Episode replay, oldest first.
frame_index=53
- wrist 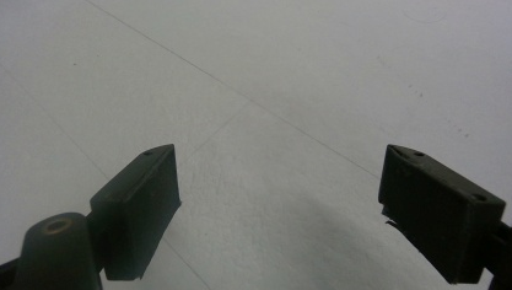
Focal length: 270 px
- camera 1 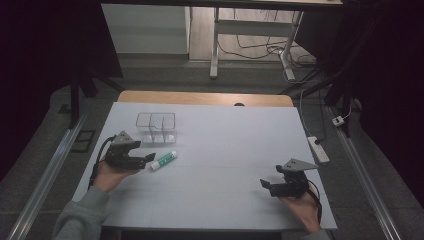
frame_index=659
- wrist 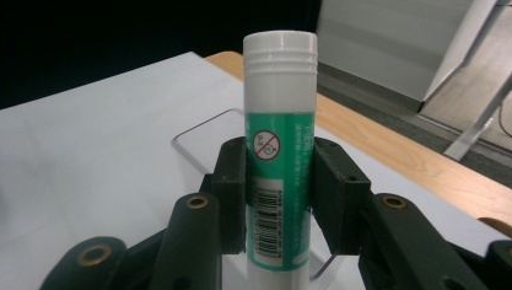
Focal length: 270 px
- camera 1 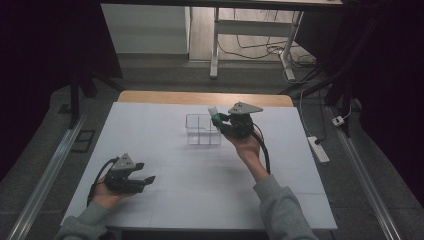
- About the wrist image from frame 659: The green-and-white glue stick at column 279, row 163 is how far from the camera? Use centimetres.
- 9.1 centimeters.
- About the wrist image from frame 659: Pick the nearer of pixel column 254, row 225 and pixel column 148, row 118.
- Pixel column 254, row 225.
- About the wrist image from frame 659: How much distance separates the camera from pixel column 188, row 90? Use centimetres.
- 43.7 centimeters.
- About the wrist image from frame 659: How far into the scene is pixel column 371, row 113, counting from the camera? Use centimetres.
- 147.6 centimeters.
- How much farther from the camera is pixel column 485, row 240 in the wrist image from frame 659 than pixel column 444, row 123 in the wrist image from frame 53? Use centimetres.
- 8.2 centimeters.
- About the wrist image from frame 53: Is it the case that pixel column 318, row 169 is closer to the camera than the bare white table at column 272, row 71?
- Yes.
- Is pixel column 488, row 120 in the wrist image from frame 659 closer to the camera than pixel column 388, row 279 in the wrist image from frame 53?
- No.
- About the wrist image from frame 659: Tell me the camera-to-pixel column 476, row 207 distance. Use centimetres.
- 29.6 centimeters.
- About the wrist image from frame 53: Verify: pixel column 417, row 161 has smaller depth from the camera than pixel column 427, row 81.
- Yes.
